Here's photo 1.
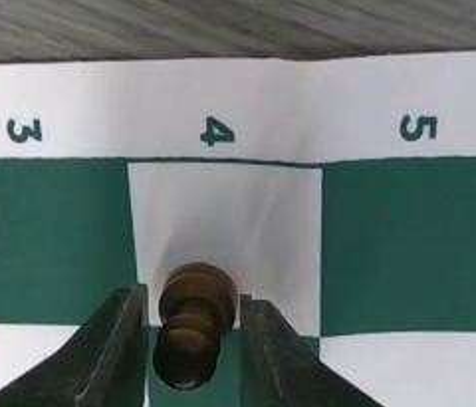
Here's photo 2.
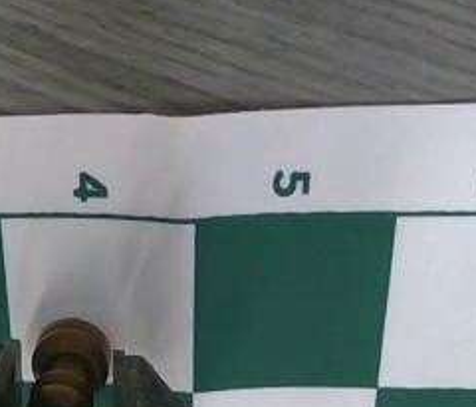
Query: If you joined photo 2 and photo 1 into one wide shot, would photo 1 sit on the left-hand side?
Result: yes
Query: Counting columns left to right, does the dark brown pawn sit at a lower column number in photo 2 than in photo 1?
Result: yes
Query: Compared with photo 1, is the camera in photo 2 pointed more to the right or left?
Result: right
